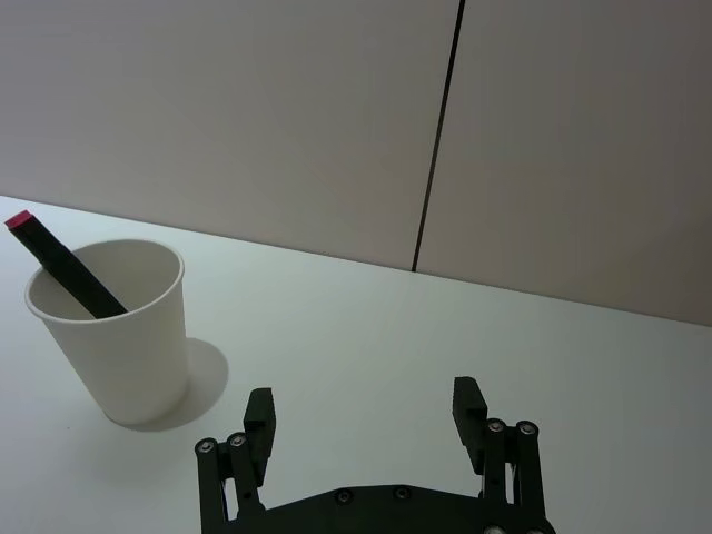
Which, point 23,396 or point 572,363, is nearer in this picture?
point 23,396

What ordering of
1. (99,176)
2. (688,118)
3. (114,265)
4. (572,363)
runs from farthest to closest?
(99,176)
(572,363)
(688,118)
(114,265)

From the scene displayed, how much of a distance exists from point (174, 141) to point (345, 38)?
0.710 ft

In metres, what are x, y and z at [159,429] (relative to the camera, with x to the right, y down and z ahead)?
(-0.141, 0.118, 0.317)

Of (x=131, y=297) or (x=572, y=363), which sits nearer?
(x=131, y=297)

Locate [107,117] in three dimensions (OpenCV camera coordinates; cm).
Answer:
(-26.4, -16.1, 46.5)

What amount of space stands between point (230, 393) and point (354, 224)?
21.9 centimetres

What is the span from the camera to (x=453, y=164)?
0.412 metres

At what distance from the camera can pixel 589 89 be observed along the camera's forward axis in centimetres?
34.8

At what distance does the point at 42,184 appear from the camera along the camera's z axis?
0.535 meters

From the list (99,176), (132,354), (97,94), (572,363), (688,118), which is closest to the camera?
(132,354)

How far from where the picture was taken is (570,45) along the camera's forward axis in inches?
13.16

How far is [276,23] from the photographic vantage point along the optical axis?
0.376 m

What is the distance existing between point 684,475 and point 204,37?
1.737 feet

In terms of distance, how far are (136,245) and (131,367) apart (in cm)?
8.5

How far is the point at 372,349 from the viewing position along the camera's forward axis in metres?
0.396

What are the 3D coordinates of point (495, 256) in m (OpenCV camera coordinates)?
(0.149, -0.012, 0.458)

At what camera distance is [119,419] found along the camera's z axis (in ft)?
1.028

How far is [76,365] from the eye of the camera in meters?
0.274

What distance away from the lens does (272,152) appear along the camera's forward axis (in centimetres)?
44.9

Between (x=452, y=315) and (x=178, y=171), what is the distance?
0.336 metres

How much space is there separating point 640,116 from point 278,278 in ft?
1.176
